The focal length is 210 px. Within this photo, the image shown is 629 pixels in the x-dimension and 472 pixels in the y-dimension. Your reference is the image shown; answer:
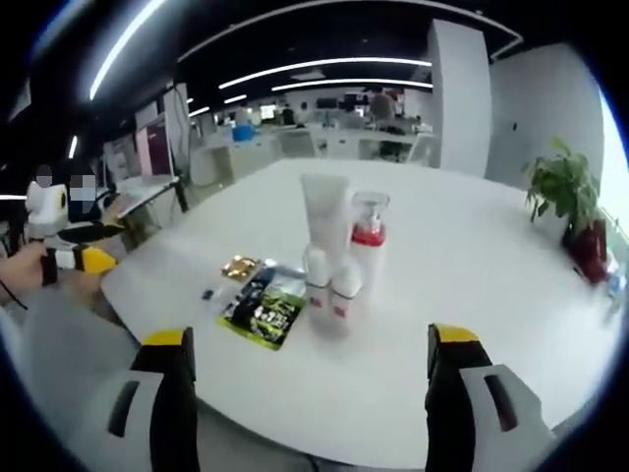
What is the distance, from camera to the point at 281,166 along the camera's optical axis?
1.078m

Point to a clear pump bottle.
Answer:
(367, 251)

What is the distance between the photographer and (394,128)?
8.561ft

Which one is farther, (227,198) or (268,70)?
(268,70)

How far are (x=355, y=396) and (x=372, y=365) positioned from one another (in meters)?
0.047

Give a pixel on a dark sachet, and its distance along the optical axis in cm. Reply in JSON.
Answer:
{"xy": [263, 312], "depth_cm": 29.6}

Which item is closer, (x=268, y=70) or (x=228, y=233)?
(x=228, y=233)

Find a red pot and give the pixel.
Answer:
(588, 246)

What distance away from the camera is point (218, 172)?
3.174 meters

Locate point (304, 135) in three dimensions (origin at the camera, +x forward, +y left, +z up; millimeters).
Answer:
(1929, 66, 1037)

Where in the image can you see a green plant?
(558,187)

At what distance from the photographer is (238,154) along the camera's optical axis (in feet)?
9.093

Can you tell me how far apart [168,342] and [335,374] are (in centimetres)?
20.1

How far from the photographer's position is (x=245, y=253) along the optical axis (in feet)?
1.435

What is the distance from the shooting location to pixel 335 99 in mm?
3968

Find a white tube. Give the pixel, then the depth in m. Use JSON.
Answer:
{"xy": [323, 221], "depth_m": 0.243}

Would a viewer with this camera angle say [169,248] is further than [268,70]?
No

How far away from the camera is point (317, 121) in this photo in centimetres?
433.6

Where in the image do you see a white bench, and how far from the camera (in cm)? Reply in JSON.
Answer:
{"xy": [472, 265], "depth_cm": 32.8}

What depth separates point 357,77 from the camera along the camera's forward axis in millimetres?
3514

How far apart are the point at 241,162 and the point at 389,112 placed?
2818 mm

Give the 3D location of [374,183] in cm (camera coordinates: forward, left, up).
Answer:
(74.6, -24.3, 20.6)

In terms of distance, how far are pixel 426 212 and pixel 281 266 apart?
42.6cm
